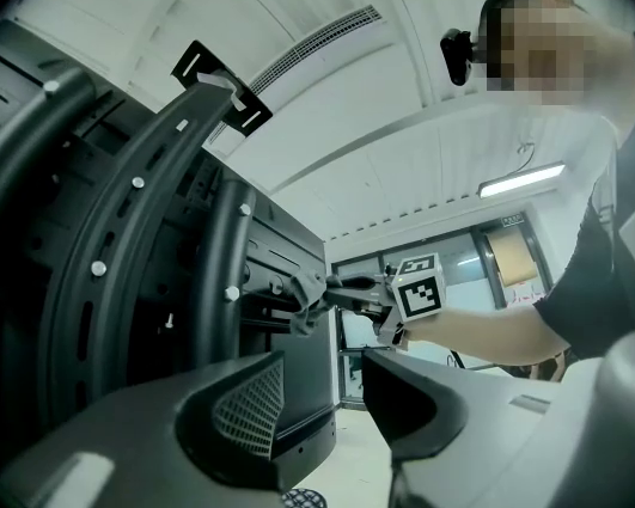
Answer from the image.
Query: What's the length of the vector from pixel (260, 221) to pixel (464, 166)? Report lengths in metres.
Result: 2.50m
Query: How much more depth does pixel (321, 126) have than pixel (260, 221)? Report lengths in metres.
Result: 0.72m
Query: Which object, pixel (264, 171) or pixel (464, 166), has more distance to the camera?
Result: pixel (464, 166)
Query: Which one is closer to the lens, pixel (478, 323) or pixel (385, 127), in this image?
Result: pixel (478, 323)
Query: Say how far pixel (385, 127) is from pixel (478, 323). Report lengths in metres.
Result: 1.58m
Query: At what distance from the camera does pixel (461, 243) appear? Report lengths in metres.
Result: 2.56m
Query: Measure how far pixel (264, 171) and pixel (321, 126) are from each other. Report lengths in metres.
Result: 0.61m
